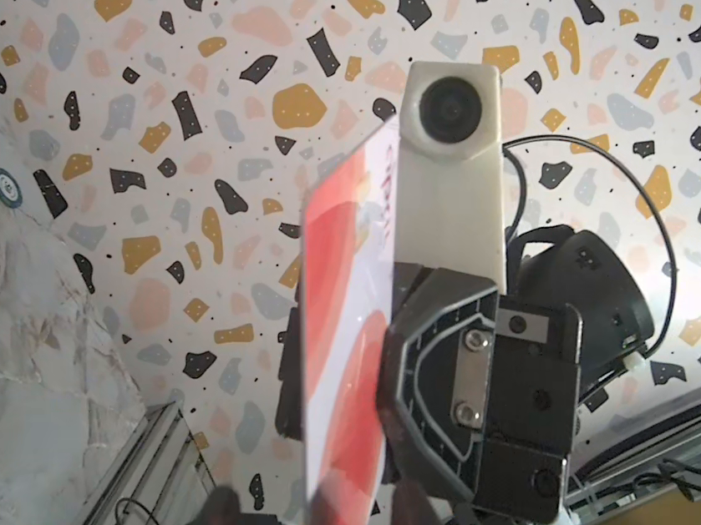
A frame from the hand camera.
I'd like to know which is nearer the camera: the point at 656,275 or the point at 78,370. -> the point at 78,370
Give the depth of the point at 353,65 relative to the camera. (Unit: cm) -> 68.2 cm
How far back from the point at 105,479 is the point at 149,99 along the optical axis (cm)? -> 14.8 cm
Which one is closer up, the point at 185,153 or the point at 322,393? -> the point at 322,393
